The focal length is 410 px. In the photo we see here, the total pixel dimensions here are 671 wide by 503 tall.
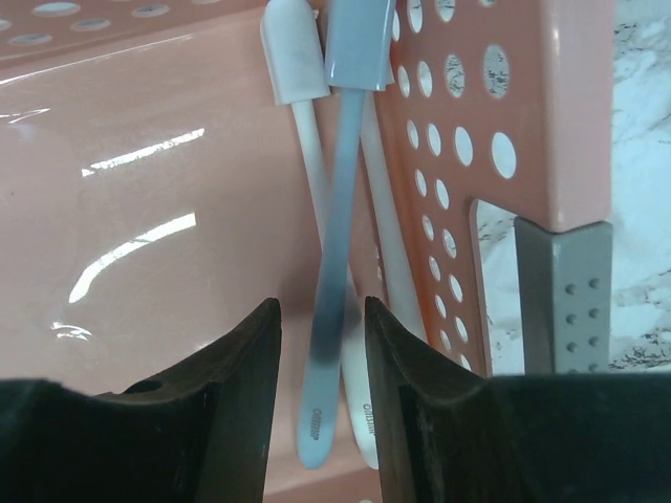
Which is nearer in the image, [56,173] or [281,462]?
[56,173]

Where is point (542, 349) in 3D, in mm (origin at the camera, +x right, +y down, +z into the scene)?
(37, 17, 74)

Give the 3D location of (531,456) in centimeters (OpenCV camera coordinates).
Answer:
(1.4, 1.5, 3.0)

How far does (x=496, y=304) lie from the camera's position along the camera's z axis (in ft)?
0.564

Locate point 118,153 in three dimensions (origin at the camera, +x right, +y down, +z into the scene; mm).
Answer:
(-69, -32, 129)

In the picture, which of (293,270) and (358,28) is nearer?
(358,28)

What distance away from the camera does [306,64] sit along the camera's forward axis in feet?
0.391

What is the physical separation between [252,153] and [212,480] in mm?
96

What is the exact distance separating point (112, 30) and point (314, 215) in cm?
7.9

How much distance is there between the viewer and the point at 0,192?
129 mm

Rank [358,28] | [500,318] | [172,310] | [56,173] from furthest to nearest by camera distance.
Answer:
[500,318] > [172,310] > [56,173] > [358,28]

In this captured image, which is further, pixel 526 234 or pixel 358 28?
pixel 358 28

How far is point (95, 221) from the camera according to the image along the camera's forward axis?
13.6 centimetres

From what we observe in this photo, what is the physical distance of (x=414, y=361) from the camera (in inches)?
3.43

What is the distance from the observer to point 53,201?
132 mm

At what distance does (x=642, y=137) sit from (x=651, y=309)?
0.263ft

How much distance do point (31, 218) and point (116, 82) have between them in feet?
0.176

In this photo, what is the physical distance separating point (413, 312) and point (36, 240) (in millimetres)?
133

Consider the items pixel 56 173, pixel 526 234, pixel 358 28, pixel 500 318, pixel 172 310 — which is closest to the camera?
pixel 526 234

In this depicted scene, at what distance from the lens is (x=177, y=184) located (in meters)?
0.135

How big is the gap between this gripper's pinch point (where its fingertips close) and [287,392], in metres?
0.045

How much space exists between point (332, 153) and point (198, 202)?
1.88 inches

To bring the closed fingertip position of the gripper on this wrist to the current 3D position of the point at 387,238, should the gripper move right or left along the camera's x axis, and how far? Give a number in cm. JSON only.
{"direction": "right", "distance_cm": 2.3}

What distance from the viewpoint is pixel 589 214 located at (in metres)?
0.062

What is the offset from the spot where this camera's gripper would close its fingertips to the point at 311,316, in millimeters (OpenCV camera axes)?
(-4, 5, 9)

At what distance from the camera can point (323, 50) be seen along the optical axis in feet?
0.402

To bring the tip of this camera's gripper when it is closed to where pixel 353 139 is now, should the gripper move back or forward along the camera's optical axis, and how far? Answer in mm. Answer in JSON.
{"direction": "back", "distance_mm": 23}
